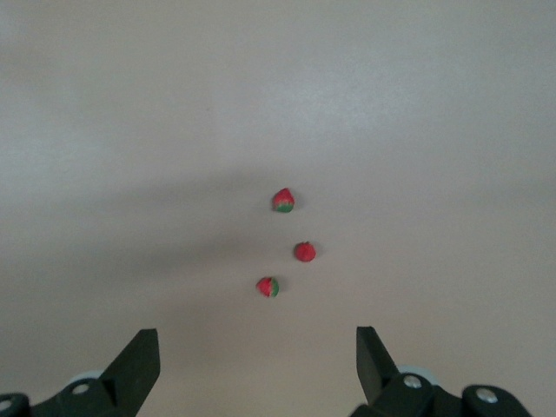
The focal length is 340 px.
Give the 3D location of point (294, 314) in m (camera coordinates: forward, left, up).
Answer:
(0.600, -0.025, -0.186)

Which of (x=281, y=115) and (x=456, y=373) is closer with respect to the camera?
(x=281, y=115)

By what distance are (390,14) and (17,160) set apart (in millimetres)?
619

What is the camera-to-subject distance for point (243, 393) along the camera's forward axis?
0.636 metres

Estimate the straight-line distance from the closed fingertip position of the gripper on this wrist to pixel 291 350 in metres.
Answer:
0.494

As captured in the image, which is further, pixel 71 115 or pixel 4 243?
pixel 4 243

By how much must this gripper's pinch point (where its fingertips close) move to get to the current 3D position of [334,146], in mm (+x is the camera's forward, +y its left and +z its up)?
(368, -96, 160)

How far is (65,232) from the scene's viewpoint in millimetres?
561

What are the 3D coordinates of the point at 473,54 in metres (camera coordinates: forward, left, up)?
(0.501, -0.290, 0.234)

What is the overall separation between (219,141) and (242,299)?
0.275 meters

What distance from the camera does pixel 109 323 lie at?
601 millimetres

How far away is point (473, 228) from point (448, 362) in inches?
10.22

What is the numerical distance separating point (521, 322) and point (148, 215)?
68.2 cm

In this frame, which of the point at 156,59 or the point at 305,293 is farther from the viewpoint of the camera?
the point at 305,293

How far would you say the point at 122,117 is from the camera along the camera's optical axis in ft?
1.704

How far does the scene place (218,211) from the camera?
0.556m

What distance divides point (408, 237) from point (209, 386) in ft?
1.503

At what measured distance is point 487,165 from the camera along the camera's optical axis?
538 mm

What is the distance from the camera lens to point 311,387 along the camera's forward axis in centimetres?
63.2

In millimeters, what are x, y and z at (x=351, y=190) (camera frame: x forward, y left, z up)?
(549, -116, 31)

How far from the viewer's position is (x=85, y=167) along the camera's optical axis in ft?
1.759

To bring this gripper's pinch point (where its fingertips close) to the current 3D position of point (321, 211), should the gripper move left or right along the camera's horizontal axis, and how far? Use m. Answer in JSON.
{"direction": "right", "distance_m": 0.078}

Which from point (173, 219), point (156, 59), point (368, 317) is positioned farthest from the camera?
point (368, 317)

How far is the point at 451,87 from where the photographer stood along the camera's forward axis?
511 mm

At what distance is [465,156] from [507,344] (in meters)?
0.360

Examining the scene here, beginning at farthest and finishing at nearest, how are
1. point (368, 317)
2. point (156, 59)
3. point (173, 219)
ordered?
point (368, 317), point (173, 219), point (156, 59)

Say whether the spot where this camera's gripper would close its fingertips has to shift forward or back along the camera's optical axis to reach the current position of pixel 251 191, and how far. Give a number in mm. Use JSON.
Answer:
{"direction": "forward", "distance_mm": 385}
